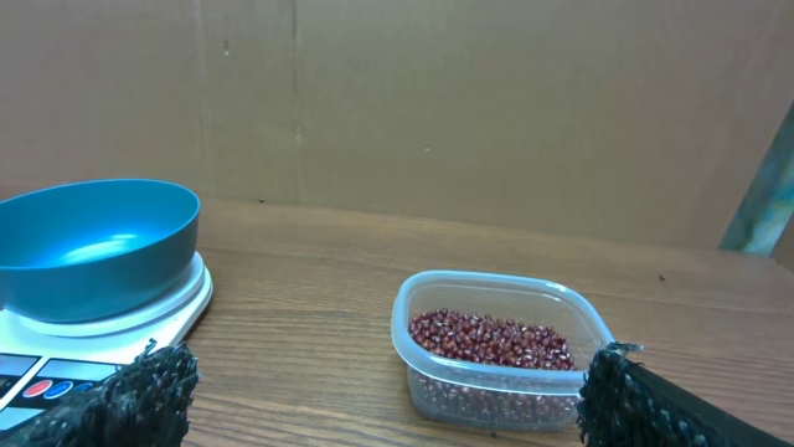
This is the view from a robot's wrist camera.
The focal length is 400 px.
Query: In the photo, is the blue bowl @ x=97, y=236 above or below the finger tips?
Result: above
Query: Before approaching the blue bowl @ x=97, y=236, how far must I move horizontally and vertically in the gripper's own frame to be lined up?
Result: left 0.297 m and down 0.108 m
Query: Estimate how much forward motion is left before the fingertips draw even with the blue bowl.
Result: about 0.281 m
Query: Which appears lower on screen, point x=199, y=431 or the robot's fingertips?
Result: point x=199, y=431
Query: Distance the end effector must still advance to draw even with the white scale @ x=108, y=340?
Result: about 0.172 m
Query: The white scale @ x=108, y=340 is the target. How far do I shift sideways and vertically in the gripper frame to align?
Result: left 0.225 m and down 0.144 m
